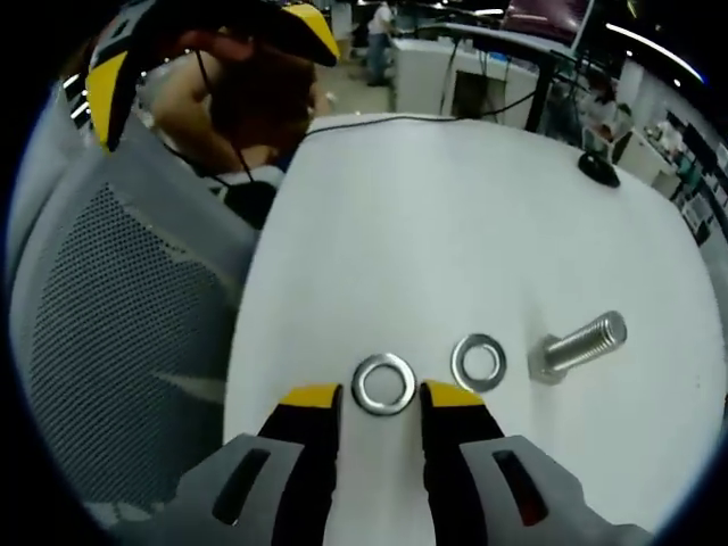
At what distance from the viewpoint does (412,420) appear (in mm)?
114

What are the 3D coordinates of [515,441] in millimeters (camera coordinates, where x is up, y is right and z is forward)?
(-49, 43, 50)

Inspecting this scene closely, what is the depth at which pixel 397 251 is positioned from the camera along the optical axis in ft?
0.560

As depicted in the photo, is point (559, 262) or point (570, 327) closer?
point (570, 327)

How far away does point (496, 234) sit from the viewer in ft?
0.579

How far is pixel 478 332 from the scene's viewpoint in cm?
13.7

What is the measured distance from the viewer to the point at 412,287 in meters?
0.156

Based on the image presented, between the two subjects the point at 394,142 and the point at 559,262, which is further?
the point at 394,142

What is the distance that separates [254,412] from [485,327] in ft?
0.500

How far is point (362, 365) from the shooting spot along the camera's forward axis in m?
0.130

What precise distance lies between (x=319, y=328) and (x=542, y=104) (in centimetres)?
73.7

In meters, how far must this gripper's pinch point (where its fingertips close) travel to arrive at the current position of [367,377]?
0.009

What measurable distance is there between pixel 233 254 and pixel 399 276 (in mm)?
134

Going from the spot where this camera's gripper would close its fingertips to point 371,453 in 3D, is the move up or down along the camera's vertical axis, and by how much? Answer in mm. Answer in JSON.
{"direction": "down", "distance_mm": 33}

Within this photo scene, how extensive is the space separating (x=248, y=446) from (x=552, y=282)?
21.0cm

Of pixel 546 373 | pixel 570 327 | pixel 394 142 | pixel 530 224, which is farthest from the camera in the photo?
pixel 394 142

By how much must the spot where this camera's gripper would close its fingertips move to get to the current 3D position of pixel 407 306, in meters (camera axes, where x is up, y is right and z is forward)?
(0.044, 0.018, 0.023)

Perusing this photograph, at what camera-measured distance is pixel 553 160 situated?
25.0cm

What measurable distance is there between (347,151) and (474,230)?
0.543 feet

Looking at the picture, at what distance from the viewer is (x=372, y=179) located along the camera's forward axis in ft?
0.708

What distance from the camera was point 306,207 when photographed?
19.9cm

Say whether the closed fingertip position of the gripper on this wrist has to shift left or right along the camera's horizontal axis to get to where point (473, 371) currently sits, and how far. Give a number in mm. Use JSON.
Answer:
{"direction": "right", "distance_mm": 56}

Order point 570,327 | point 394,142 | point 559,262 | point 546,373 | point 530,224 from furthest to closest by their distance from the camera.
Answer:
point 394,142 > point 530,224 > point 559,262 > point 570,327 > point 546,373

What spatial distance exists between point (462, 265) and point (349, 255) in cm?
8.1

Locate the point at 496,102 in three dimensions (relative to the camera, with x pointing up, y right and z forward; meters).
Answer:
(1.432, 1.015, 1.389)

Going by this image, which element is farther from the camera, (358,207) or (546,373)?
(358,207)

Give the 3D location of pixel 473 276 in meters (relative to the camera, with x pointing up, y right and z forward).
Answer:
(0.001, 0.071, 0.158)
